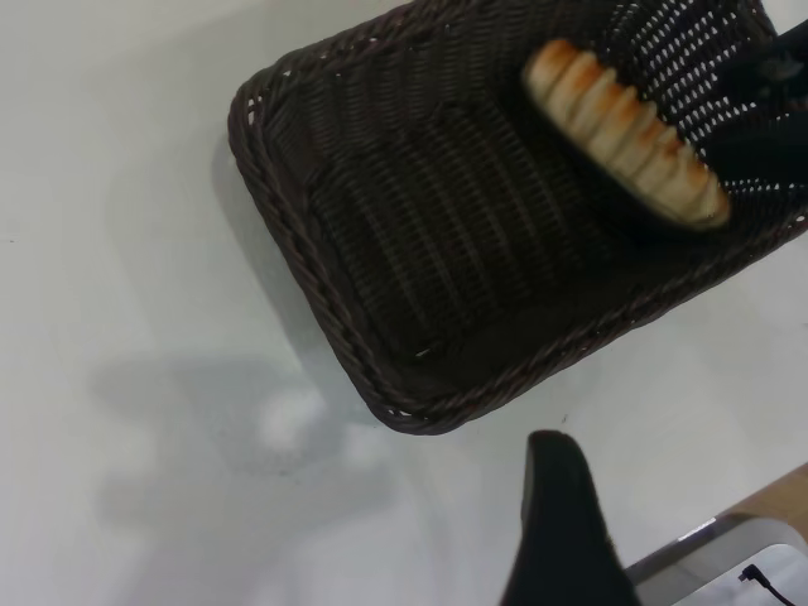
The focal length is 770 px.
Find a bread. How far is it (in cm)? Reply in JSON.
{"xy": [599, 112], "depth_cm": 45.0}
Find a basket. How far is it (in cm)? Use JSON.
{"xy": [463, 264], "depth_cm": 47.7}
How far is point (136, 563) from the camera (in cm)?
43.5
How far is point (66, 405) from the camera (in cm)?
43.5
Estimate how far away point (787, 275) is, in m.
0.553
